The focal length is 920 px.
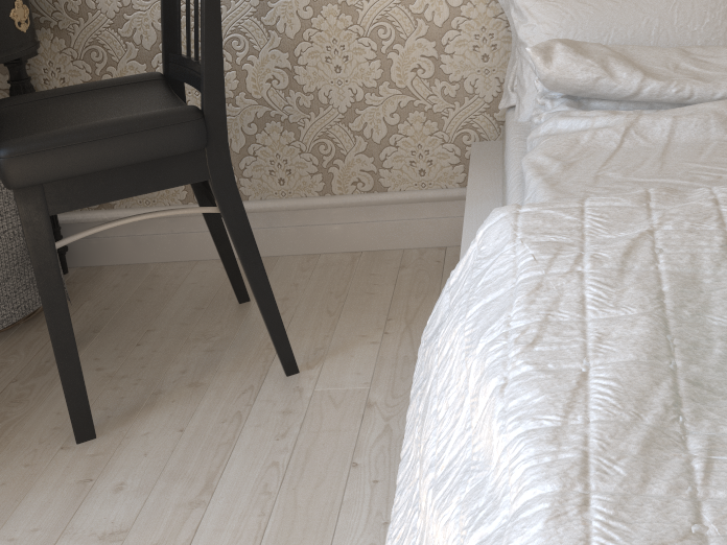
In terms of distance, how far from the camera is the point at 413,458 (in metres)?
1.15

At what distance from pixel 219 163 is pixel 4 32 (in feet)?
2.39

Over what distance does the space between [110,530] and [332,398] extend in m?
0.46

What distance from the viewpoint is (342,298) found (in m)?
2.23

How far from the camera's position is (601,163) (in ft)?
4.79

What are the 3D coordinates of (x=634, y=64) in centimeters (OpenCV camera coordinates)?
(51, -39, 167)

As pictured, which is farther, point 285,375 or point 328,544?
point 285,375

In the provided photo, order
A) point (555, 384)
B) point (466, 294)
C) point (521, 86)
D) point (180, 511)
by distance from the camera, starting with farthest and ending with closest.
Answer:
point (521, 86)
point (180, 511)
point (466, 294)
point (555, 384)

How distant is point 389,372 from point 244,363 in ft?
1.04

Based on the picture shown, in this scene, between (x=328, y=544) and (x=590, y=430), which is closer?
(x=590, y=430)

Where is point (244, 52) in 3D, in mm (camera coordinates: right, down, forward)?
(-300, -550, 2289)

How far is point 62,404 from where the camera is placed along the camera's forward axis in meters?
1.96

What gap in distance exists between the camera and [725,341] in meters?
0.88

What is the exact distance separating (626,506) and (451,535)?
0.65 feet

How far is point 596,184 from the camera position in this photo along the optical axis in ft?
4.53

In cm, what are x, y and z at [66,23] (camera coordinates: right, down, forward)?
(-75, -63, 232)

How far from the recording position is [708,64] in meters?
1.67

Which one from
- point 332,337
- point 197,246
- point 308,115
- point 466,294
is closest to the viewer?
point 466,294

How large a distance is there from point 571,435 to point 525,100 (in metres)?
1.21

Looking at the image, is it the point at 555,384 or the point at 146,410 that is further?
the point at 146,410

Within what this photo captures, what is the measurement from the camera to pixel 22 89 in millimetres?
2342

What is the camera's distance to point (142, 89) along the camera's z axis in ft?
6.35

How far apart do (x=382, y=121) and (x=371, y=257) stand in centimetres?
36
